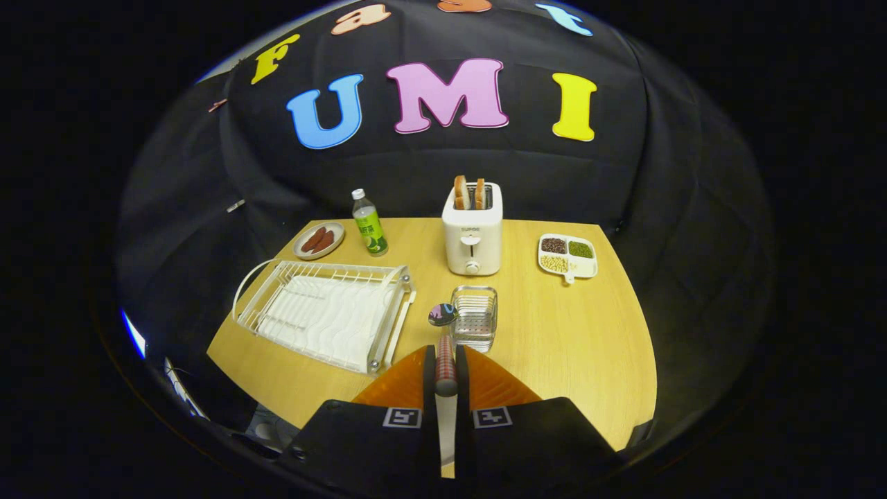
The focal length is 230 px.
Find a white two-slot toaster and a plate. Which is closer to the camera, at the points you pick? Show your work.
White two-slot toaster: pixel (472, 226), depth ~ 41.7 cm
Plate: pixel (334, 226), depth ~ 71.0 cm
Comparison: 41.7 < 71.0
Answer: white two-slot toaster
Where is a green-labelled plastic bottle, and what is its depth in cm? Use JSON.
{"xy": [364, 208], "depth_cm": 50.5}
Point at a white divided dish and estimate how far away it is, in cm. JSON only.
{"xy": [580, 265], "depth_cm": 46.9}
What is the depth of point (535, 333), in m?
0.369
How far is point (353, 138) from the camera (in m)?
0.602
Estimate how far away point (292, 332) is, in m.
0.396
